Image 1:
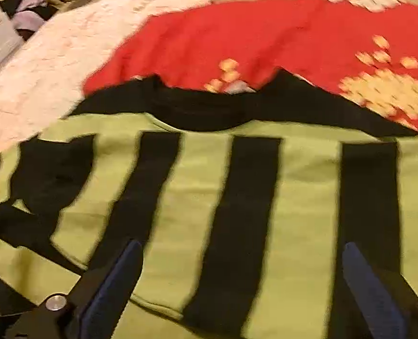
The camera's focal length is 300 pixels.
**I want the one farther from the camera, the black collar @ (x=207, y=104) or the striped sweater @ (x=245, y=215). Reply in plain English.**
That would be the black collar.

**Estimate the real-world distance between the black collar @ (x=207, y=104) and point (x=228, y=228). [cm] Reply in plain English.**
I'd say 12.4 centimeters.

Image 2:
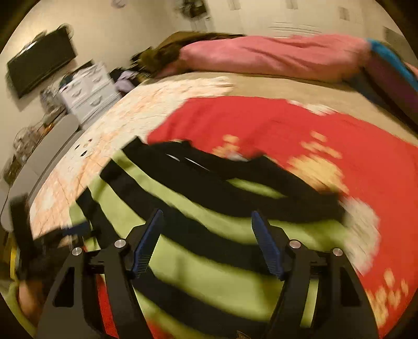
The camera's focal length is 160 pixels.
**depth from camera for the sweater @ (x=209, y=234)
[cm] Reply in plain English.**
I'd say 17.1 centimeters.

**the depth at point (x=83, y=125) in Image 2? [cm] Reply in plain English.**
Around 110.4 centimeters.

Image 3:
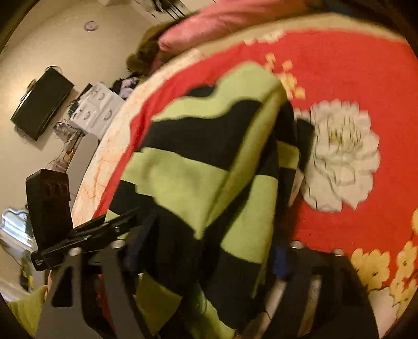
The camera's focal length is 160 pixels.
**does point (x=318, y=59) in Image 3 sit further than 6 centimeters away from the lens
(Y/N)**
Y

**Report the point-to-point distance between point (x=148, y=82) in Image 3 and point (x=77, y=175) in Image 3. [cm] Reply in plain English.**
Best guess: 107.3 centimeters.

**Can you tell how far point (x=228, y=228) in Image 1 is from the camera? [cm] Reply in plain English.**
Point (x=228, y=228) in Image 1 sits about 19.8 centimeters away.

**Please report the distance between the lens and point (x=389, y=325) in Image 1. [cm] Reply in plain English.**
6.6 centimeters or so.

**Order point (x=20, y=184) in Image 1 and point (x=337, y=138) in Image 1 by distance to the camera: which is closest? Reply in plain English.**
Closer: point (x=337, y=138) in Image 1

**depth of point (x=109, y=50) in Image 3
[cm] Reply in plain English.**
Around 151.4 centimeters.

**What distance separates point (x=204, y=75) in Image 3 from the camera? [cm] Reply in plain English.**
Roughly 30.6 centimeters from the viewpoint.

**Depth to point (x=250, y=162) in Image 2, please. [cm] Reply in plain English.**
That's 23.4 centimeters.

